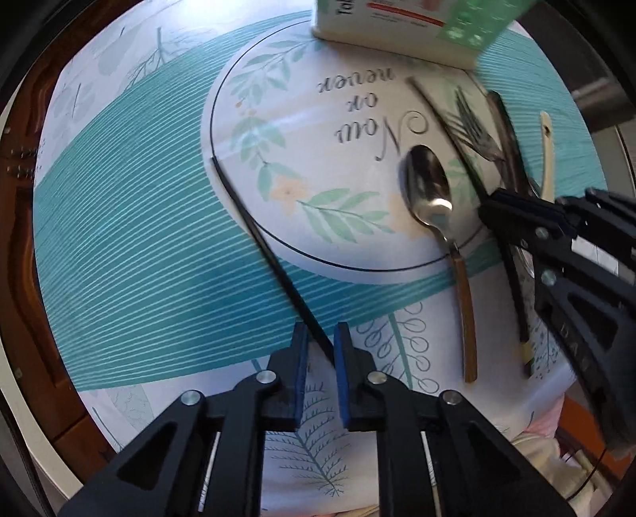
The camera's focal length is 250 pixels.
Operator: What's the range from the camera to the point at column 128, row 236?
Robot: approximately 12.8 cm
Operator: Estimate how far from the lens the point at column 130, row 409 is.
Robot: approximately 14.2 cm
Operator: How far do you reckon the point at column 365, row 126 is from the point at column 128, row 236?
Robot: approximately 16.6 cm
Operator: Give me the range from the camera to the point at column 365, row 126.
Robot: approximately 12.1 cm
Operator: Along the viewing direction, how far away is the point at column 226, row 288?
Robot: approximately 13.2 cm
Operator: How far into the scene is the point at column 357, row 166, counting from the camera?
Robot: approximately 12.4 cm
